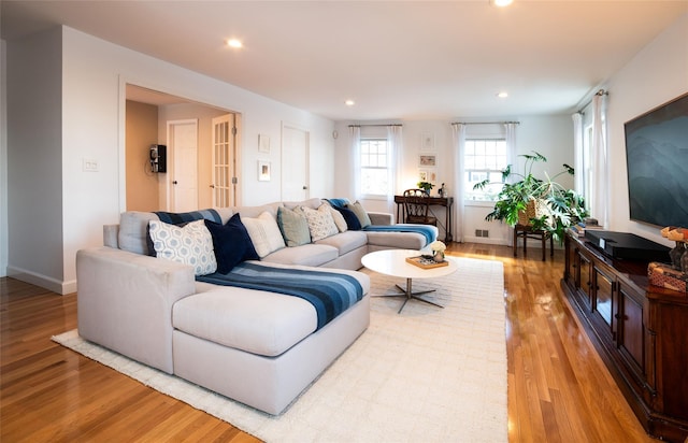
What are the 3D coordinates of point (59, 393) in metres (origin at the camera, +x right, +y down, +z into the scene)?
(-1.46, 0.88, 1.82)

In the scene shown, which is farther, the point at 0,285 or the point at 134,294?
the point at 0,285

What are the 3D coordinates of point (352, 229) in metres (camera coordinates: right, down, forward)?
(0.11, 0.11, 4.88)

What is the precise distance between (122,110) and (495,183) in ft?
19.7

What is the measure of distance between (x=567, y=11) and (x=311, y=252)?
282 cm

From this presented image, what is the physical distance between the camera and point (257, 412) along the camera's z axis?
1678 mm

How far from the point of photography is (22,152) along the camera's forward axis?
3.59m

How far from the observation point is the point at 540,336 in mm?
2611

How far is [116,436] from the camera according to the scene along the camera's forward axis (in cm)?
153

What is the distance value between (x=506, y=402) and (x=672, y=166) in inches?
77.2

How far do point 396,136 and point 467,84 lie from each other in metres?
2.73

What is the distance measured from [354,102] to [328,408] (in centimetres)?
490

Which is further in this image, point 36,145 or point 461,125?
point 461,125

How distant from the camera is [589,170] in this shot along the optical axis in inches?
199

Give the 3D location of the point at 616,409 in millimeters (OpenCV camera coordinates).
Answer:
(1362, 938, 1768)

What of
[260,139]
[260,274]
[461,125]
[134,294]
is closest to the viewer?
[134,294]

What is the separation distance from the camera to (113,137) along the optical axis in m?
3.50

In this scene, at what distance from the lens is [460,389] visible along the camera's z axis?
189 centimetres

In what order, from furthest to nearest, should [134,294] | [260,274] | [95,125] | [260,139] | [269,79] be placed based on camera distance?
[260,139], [269,79], [95,125], [260,274], [134,294]

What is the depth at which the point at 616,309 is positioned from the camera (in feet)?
7.03

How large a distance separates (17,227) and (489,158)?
22.9ft

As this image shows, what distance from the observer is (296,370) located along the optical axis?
5.70ft

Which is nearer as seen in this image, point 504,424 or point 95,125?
point 504,424
